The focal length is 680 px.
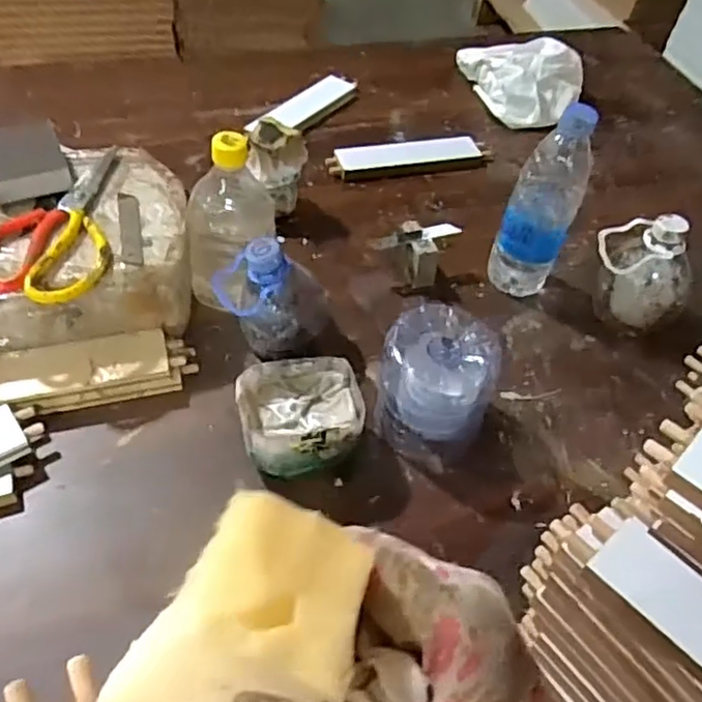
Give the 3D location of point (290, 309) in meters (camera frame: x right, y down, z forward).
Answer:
(-0.054, -0.037, 0.606)

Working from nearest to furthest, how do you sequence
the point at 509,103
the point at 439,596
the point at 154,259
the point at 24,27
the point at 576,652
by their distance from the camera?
1. the point at 439,596
2. the point at 576,652
3. the point at 154,259
4. the point at 509,103
5. the point at 24,27

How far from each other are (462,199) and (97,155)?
1.418 feet

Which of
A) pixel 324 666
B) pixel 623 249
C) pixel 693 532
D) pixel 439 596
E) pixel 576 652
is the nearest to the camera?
pixel 324 666

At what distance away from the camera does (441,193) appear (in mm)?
856

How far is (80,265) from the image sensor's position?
58.9cm

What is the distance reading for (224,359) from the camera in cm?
66.3

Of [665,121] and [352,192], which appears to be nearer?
[352,192]

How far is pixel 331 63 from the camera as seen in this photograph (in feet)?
3.393

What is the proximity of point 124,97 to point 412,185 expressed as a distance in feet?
1.373

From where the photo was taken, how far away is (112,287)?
1.951 feet

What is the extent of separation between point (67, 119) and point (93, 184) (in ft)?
1.031

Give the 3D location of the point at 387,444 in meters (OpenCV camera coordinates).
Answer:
(0.033, 0.084, 0.612)

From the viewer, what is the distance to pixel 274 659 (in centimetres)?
17.4

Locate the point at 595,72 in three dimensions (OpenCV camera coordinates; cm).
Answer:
(39.4, -44.8, 109.9)

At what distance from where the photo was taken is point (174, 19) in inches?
66.30

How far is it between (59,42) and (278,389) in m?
1.460

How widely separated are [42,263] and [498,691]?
20.32 inches

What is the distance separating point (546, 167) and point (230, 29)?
1.345 meters

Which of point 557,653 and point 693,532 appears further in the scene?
point 557,653

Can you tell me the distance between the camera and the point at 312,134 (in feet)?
3.014

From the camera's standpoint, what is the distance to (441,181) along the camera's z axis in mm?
867

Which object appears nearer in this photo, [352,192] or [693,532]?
[693,532]
